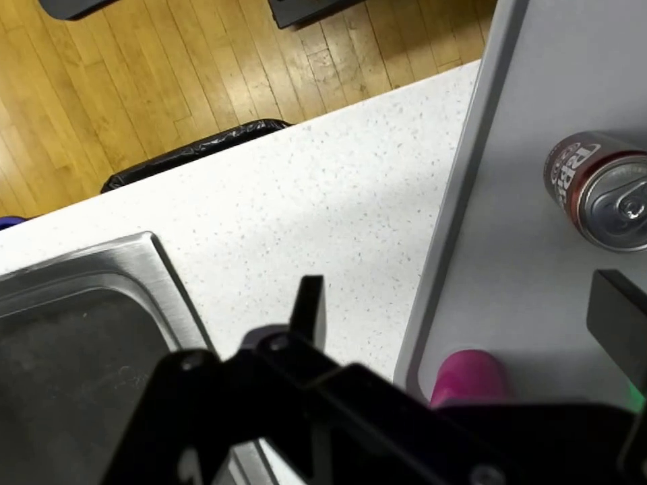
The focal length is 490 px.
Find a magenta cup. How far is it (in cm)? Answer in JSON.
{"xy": [470, 377], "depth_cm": 37.2}
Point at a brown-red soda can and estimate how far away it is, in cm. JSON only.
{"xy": [616, 192], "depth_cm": 25.9}
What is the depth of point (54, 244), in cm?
45.4
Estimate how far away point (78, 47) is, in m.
1.238
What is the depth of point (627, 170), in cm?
25.8
